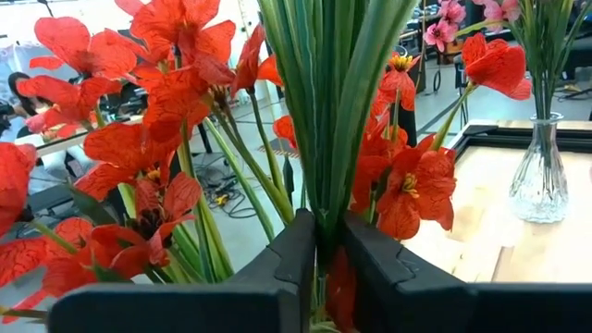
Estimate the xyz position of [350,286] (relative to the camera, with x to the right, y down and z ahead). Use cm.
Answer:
(1.5, 3.5, 8.9)

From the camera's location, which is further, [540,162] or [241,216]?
[241,216]

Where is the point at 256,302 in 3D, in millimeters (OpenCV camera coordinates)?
(-5, 15, 35)

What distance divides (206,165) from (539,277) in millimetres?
3318

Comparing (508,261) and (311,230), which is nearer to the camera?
(311,230)

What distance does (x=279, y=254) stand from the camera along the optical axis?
7.0 cm

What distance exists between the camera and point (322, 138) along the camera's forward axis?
9.1 centimetres

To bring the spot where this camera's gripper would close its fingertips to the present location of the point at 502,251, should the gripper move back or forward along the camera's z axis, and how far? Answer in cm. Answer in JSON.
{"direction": "forward", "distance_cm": 27.5}

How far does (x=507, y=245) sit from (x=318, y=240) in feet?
1.321

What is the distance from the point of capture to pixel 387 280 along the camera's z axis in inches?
2.41

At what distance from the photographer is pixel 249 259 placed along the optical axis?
188.6cm

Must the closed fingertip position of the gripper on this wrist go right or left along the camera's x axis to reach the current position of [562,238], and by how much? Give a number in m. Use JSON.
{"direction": "right", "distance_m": 0.331}

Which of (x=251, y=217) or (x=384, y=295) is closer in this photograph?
(x=384, y=295)

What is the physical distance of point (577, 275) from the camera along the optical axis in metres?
0.331

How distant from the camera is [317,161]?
0.308 ft

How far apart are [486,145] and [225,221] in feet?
6.599

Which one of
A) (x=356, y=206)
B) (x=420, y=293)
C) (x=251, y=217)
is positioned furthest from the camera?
(x=251, y=217)

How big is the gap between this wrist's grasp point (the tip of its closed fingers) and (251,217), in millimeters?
2281

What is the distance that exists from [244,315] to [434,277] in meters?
0.042

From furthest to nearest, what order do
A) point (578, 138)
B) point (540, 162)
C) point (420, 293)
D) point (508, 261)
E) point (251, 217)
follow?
point (251, 217), point (578, 138), point (540, 162), point (508, 261), point (420, 293)

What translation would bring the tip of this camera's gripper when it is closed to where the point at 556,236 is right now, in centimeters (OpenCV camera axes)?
(32.7, 6.8, 27.8)

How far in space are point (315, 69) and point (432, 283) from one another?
2.44 inches

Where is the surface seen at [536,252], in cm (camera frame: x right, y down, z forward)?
(29.8, 10.3, 37.2)

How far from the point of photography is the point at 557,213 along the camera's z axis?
0.409 m

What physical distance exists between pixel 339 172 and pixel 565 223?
0.478 meters

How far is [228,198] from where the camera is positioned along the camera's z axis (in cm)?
269.8

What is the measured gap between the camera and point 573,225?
398mm
